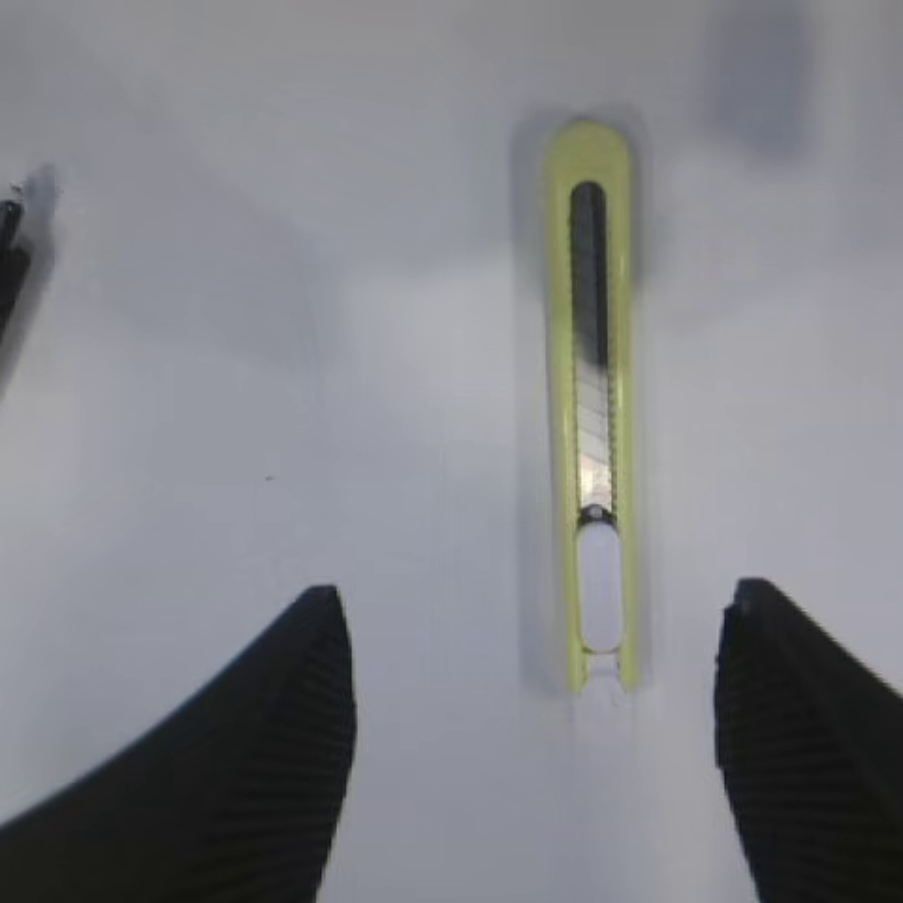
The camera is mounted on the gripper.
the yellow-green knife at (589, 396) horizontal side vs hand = Right.
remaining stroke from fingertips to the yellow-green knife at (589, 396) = 6.1 centimetres.
